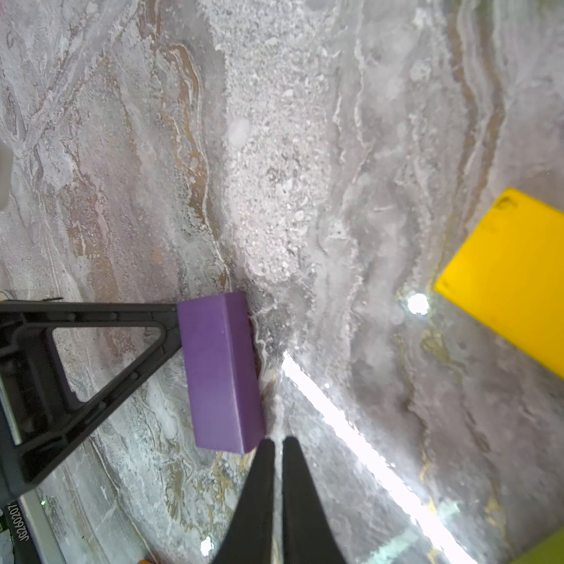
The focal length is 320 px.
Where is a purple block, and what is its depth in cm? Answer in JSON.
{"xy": [216, 335], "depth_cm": 13.0}
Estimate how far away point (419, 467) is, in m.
0.10
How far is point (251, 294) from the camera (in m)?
0.14
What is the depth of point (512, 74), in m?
0.09
